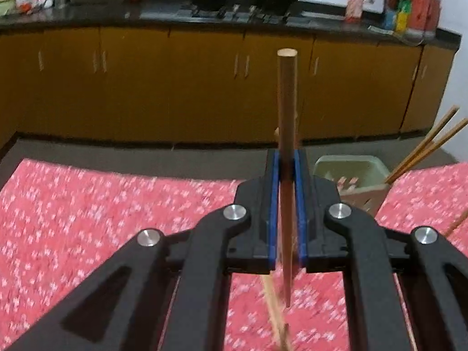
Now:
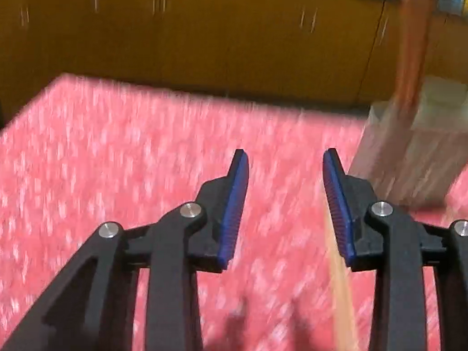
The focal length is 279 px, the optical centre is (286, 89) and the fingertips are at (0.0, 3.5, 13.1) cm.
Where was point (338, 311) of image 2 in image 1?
[278, 340]
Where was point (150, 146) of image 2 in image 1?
[111, 223]
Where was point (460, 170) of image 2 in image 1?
[378, 210]
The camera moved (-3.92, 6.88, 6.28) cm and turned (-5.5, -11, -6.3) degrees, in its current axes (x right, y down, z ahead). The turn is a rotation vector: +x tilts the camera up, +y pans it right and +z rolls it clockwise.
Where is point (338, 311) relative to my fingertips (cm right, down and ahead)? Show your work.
In image 1: (278, 340)
Lens distortion: too large to triangulate
Estimated depth: about 18.7 cm
Right of the camera: about 4.6 cm
Down from the camera: about 19.7 cm
From the fingertips = (right, down, depth) - fingertips = (4.6, 19.7, 18.7) - (0.0, 3.5, 13.1) = (4.6, 16.2, 5.6) cm
Would the fingertips close on that exact spot? no
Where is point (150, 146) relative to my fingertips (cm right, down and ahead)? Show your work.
In image 1: (111, 223)
Lens distortion: too large to triangulate
Estimated depth: about 32.8 cm
Right of the camera: about -17.7 cm
Down from the camera: about 7.4 cm
From the fingertips = (right, down, depth) - fingertips = (-17.7, 7.4, 32.8) - (0.0, 3.5, 13.1) = (-17.7, 3.9, 19.7) cm
Would the fingertips close on that exact spot? no
